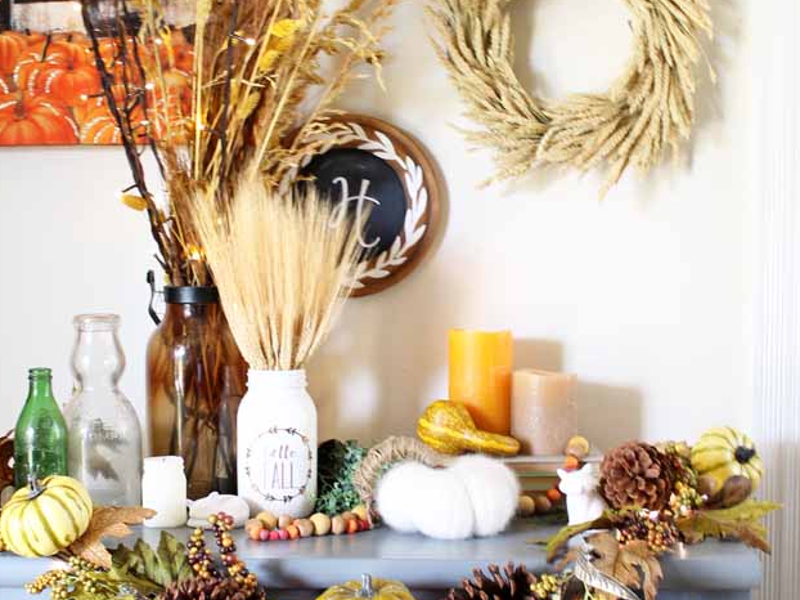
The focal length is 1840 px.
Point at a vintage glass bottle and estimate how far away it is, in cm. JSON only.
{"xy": [196, 389], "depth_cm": 233.3}
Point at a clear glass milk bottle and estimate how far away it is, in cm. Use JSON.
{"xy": [102, 416], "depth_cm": 228.0}
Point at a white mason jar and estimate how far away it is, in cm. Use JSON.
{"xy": [278, 443], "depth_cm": 224.5}
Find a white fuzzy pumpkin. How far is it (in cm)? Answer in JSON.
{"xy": [449, 497], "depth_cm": 218.9}
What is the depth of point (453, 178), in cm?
249.9
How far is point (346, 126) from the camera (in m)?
2.46
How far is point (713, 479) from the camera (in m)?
2.19
